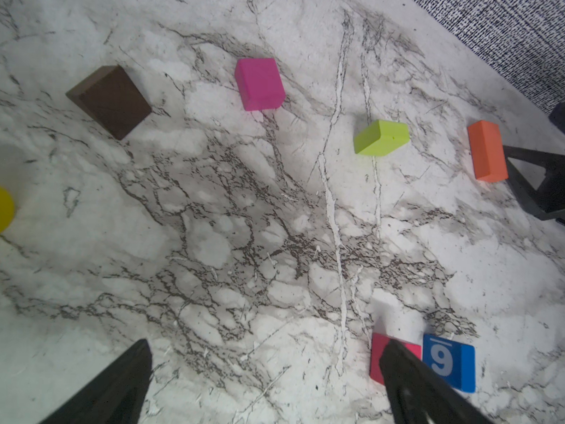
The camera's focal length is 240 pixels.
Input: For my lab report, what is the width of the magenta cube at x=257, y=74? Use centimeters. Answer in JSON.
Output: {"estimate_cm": 3.2}
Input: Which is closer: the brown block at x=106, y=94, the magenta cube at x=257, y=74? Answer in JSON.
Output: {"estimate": "brown block"}
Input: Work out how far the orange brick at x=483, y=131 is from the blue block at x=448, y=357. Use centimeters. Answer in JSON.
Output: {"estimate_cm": 22.7}
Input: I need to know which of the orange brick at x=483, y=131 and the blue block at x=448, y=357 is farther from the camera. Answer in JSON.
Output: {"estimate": "orange brick"}
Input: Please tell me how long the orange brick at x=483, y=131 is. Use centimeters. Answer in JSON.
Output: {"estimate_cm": 6.5}
